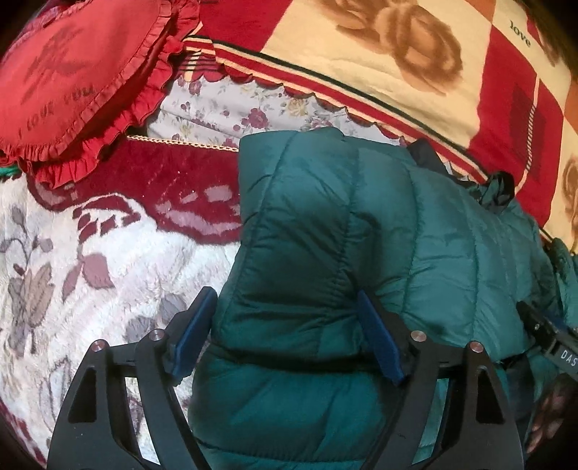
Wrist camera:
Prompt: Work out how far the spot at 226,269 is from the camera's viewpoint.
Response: 15.2 centimeters

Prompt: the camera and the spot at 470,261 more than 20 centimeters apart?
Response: Nope

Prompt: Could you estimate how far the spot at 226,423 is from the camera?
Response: 6.8 centimeters

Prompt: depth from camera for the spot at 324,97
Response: 20.5 centimeters

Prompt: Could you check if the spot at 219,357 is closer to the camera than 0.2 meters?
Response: Yep

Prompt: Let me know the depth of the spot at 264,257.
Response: 10.5 centimeters

